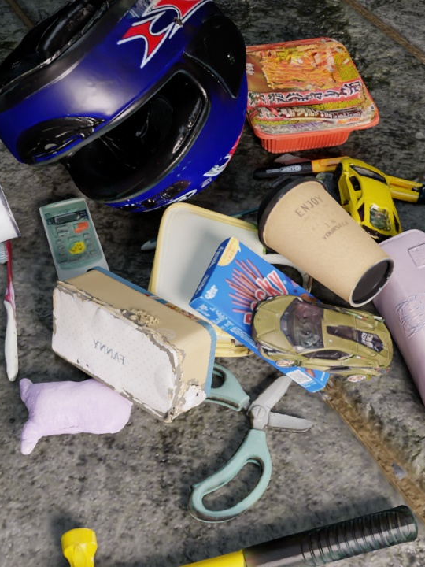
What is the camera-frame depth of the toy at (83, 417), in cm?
68.4
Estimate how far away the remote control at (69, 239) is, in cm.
82.2
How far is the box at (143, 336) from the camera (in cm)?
68.7
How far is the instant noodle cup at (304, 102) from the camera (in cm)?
94.7
